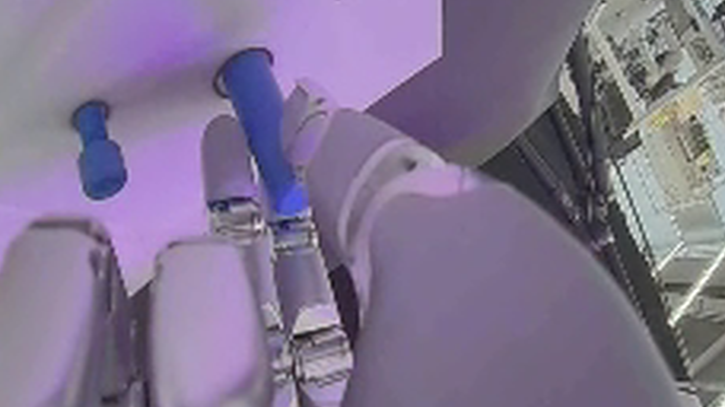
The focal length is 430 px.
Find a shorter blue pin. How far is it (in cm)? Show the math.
Location: (100, 151)
Endpoints: (85, 104), (109, 200)
Apparent size = sqrt((109 - 85)^2 + (200 - 104)^2) = 99 px
Actual size: about 2.4 cm
Distance from the camera = focal length * actual size / apparent size = 430 * 2.4 / 99 = 10.4 cm
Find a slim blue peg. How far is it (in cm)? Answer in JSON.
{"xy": [262, 128], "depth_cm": 12.8}
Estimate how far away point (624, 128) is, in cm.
297.4
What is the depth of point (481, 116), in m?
0.414
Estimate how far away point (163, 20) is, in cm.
9.9
